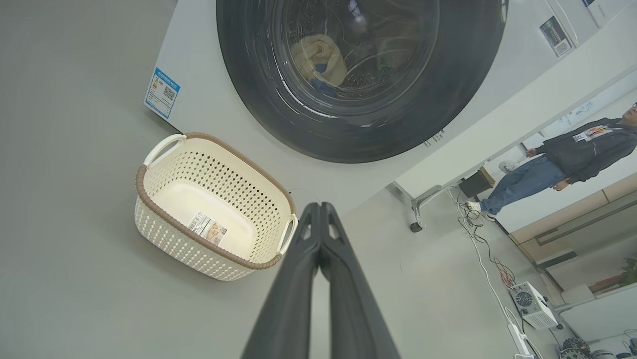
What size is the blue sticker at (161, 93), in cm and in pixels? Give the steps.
Physical span ~ 7.1 cm
Edges: (148, 88), (175, 99)
Span in pixels = sqrt((175 - 148)**2 + (99 - 88)**2) = 29 px
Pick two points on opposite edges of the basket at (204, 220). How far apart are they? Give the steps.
Physical span ~ 23.8 cm
Edges: (179, 260), (246, 158)
Span in pixels = sqrt((246 - 179)**2 + (260 - 158)**2) = 122 px
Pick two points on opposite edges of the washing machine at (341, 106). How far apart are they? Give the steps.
Physical span ~ 75.9 cm
Edges: (148, 106), (495, 106)
Span in pixels = 495 - 148 = 347 px
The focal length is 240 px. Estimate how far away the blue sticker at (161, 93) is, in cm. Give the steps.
Distance = focal length * physical span / span in pixels = 240 * 7.1 / 29 = 58.8 cm
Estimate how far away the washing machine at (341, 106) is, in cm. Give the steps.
Distance = focal length * physical span / span in pixels = 240 * 75.9 / 347 = 52.5 cm
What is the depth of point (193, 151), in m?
0.506
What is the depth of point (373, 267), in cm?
85.3
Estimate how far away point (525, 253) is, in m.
3.749
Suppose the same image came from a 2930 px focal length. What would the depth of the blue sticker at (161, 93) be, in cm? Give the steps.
Distance = focal length * physical span / span in pixels = 2930 * 7.1 / 29 = 717.3 cm
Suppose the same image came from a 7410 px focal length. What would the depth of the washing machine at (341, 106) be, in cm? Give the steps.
Distance = focal length * physical span / span in pixels = 7410 * 75.9 / 347 = 1620.8 cm
